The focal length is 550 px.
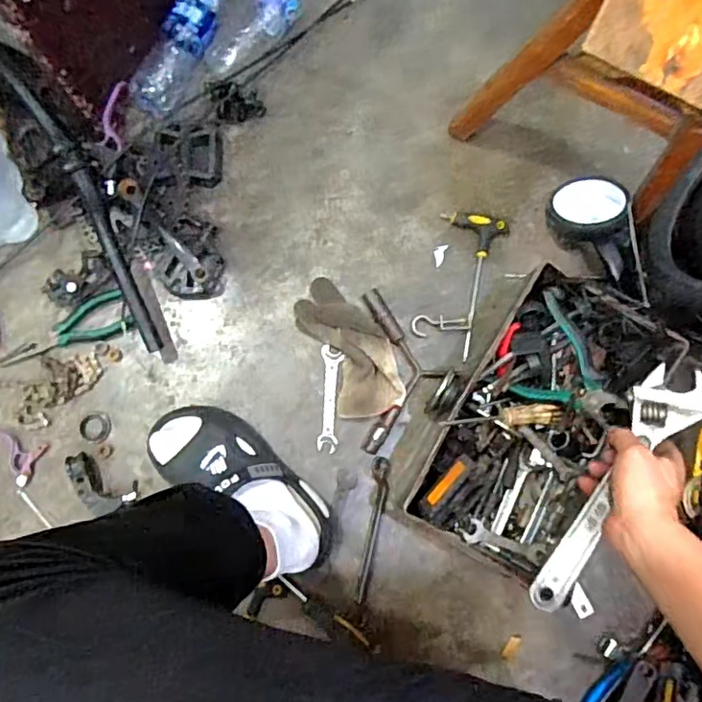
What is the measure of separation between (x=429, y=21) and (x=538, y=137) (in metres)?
0.25

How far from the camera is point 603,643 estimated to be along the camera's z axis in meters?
0.72

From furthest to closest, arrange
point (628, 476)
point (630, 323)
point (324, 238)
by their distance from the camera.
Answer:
point (324, 238) → point (630, 323) → point (628, 476)

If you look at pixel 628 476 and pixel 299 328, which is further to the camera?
pixel 299 328

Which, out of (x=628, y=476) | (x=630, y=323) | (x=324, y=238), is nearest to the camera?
(x=628, y=476)

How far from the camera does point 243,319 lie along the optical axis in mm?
770

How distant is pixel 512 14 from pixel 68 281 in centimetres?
75.4

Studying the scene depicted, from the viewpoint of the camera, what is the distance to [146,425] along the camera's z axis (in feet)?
2.44

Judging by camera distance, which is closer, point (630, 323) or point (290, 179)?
point (630, 323)

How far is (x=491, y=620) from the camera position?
73.3 cm

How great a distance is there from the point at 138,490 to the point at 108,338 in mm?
211

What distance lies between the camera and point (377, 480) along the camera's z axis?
741mm

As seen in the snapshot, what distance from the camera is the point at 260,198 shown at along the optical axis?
79.5 cm

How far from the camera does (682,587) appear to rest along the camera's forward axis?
0.42 m

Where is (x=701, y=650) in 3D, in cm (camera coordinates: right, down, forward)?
(25.0, 21.3, 39.1)

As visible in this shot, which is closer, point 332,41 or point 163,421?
point 163,421

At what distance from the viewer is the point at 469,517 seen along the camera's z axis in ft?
2.30

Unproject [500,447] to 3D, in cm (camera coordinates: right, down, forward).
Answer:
(19.2, 12.4, 70.6)

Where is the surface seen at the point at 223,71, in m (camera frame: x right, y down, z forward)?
(-0.184, -0.406, 0.797)

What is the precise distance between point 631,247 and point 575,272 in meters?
0.08

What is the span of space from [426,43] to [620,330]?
50.9 cm

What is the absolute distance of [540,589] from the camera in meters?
0.55

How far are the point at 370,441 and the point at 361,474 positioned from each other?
47 millimetres
